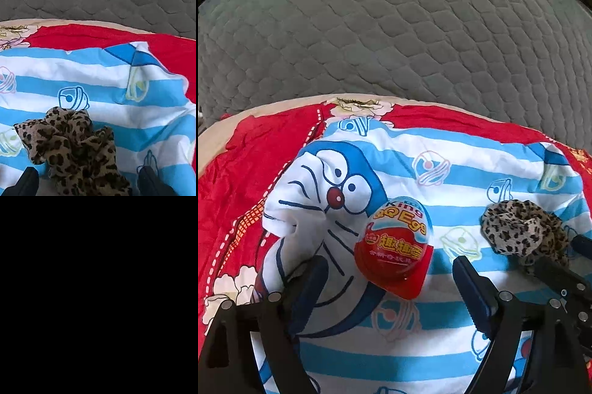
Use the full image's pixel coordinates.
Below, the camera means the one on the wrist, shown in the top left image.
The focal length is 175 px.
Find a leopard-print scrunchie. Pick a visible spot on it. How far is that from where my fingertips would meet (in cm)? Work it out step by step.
Where the fingertips would meet: pixel (92, 171), depth ~ 12.9 cm
Leopard-print scrunchie: pixel (77, 154), depth ~ 12.3 cm
Ahead = object depth - fingertip depth = 12.3 - 12.9 = -0.6 cm
Right of the fingertips ~ -1.1 cm
Down from the fingertips ~ -1.4 cm
Total distance = sqrt(ahead**2 + right**2 + down**2) = sqrt((-0.6)**2 + (-1.1)**2 + (-1.4)**2) = 1.9 cm
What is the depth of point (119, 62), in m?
0.157
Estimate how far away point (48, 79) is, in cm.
17.5
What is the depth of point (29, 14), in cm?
35.3
